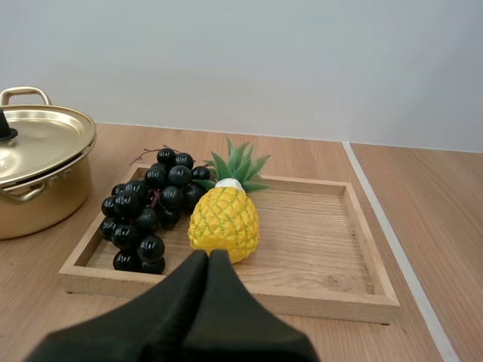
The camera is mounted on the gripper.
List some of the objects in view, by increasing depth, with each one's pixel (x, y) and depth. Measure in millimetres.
1. yellow toy pineapple: [225, 217], 227 mm
2. black grape bunch: [134, 211], 239 mm
3. gold cooking pot: [45, 173], 250 mm
4. wooden tray: [317, 255], 273 mm

